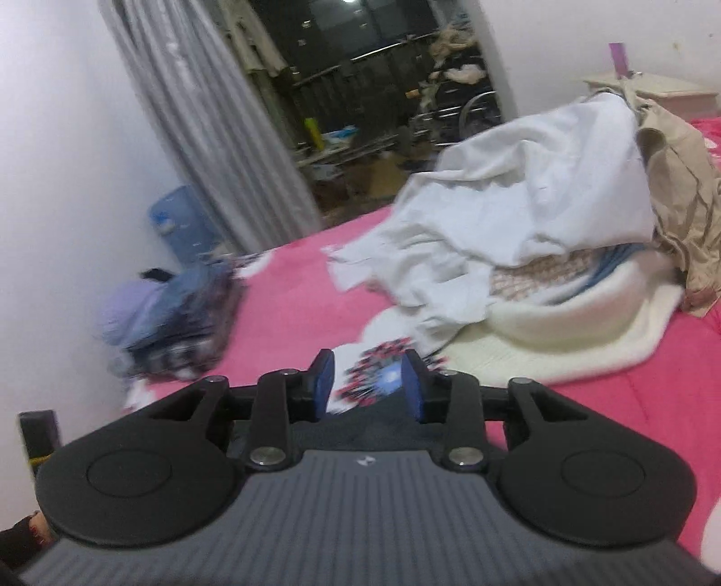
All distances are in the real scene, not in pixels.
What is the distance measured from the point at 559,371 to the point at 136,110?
2138 mm

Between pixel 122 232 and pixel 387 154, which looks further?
pixel 387 154

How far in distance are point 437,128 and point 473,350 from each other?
1956 millimetres

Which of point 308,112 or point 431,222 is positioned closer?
point 431,222

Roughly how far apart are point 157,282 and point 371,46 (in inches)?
112.66

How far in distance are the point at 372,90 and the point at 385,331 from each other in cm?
304.8

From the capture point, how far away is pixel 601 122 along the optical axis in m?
0.273

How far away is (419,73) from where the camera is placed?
2.734m

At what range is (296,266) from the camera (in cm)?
71.4

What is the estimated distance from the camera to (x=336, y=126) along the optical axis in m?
3.068

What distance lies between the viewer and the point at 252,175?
5.068 ft

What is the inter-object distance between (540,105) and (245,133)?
1.439 m

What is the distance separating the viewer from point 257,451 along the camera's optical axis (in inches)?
2.24

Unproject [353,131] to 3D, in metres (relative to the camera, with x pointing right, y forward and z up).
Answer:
(-0.077, 2.213, 1.026)

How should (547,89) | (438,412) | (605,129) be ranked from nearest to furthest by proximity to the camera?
(438,412) < (605,129) < (547,89)

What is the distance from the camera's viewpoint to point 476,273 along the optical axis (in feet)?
1.233

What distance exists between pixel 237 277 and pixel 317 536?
2.380 feet

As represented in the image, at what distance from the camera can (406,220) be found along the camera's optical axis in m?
0.506

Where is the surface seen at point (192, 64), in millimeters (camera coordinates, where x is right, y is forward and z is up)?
(-822, 1215, 1020)

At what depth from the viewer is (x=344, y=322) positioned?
50.5 cm

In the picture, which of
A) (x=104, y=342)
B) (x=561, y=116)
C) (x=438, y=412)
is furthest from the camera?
(x=104, y=342)

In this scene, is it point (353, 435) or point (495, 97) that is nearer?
point (353, 435)

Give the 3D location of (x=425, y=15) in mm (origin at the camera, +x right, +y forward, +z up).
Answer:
(580, 2460, 2504)
